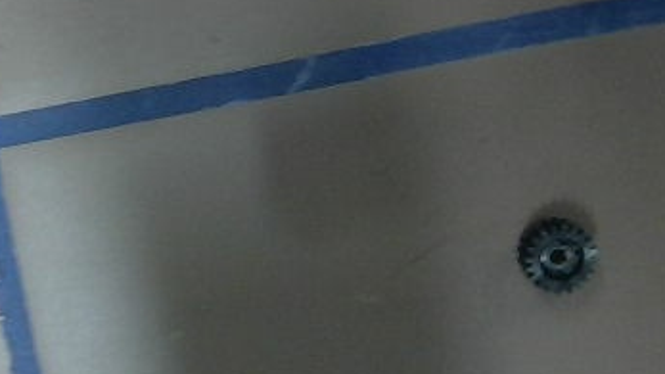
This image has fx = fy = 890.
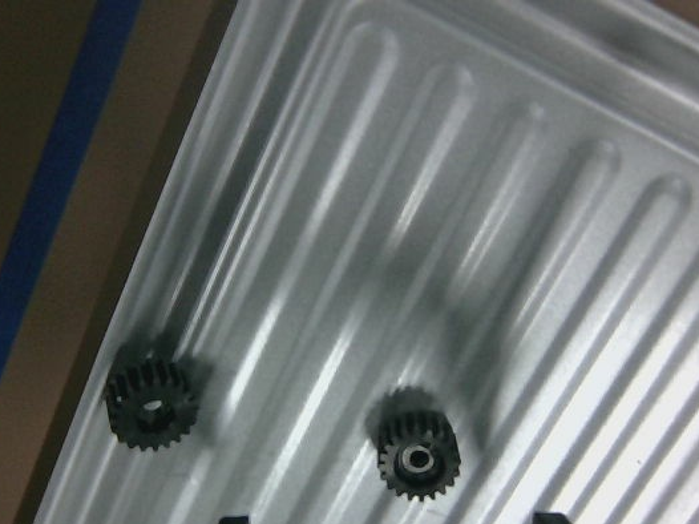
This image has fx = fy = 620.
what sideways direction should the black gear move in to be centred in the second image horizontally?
right
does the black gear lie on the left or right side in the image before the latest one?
right
